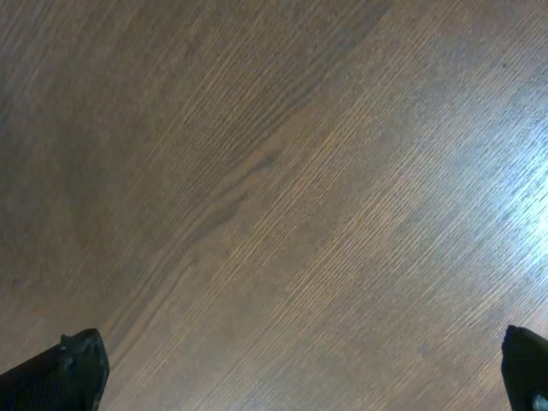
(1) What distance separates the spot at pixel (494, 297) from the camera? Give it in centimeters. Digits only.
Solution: 27.3
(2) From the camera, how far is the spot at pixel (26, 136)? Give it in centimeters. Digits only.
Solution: 29.3
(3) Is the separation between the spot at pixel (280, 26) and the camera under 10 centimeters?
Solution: no
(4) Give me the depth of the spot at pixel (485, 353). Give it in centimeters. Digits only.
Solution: 28.1
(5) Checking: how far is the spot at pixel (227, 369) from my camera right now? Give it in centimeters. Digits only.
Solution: 30.4
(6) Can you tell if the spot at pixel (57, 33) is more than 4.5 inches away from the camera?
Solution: yes
